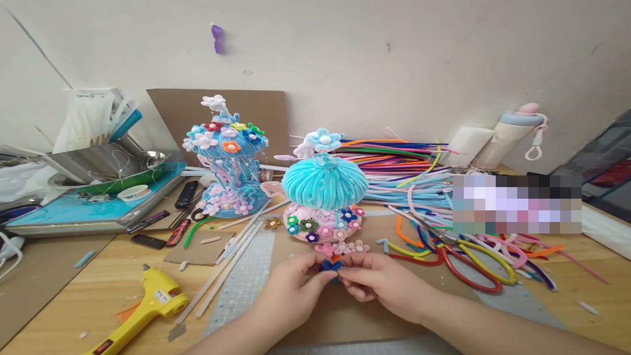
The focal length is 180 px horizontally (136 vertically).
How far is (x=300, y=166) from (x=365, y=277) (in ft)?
0.642

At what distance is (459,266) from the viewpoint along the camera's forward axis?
0.293 meters

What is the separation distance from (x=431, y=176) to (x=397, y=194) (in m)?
0.111

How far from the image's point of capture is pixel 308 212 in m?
0.370

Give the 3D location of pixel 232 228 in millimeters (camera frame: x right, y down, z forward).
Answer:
(-177, 145, 390)

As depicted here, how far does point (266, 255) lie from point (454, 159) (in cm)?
58.1

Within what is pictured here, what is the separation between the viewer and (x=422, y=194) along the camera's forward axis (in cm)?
41.5

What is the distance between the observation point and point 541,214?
349 millimetres

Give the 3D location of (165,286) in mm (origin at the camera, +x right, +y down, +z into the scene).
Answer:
(-225, 216, 272)

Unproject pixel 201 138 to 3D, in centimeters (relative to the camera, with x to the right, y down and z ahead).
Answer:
(-18.0, -8.1, 29.4)

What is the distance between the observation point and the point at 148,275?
0.287m

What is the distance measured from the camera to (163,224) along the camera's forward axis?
1.290 feet

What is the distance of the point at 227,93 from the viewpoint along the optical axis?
1.892ft

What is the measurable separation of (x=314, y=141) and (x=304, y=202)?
9.0cm

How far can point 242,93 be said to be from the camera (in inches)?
22.03

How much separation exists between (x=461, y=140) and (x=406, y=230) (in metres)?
0.409

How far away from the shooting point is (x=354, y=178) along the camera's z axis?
8.57 inches
